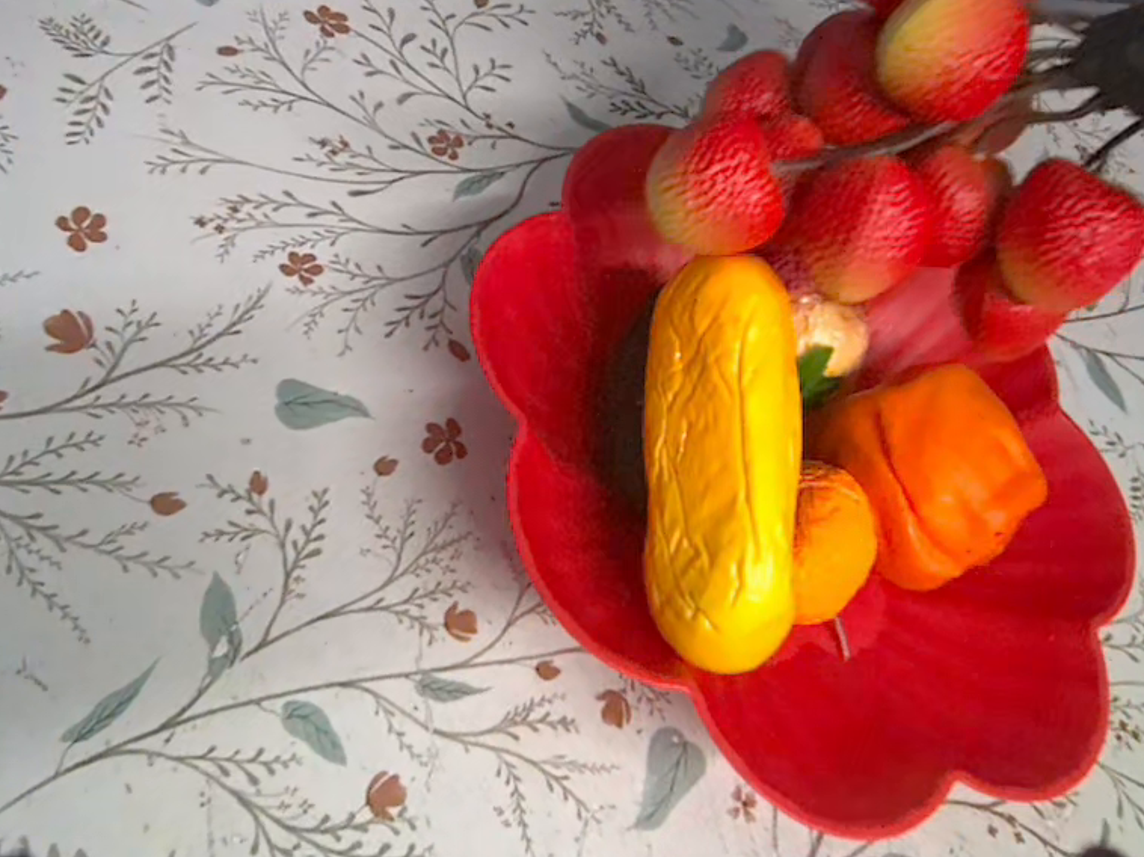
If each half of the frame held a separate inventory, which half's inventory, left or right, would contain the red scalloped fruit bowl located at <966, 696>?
right
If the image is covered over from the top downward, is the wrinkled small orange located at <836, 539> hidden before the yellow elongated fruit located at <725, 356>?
no
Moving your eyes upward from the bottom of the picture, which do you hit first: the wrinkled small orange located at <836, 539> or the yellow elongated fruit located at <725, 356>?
the wrinkled small orange
